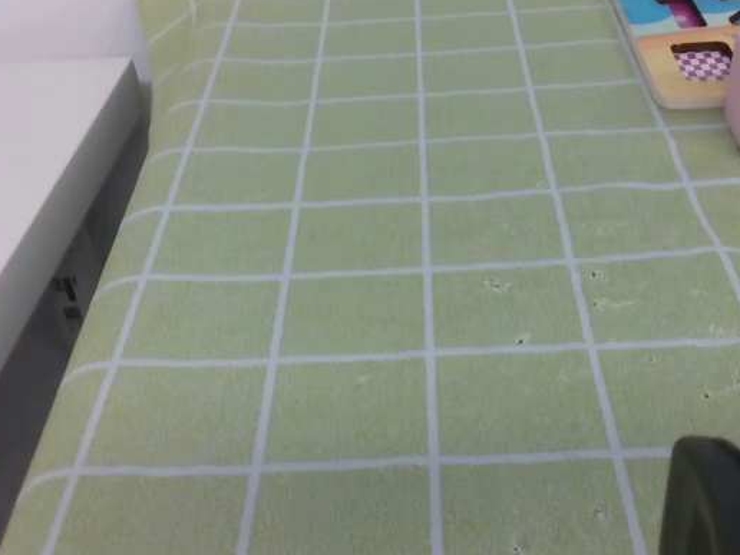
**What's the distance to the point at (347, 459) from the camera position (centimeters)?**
23.8 cm

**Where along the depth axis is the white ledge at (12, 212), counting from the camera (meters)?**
0.448 m

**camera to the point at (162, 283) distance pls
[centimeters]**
30.3 cm

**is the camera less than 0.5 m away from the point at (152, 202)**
yep

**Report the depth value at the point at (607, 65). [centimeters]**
40.0 cm

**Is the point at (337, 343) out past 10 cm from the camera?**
yep

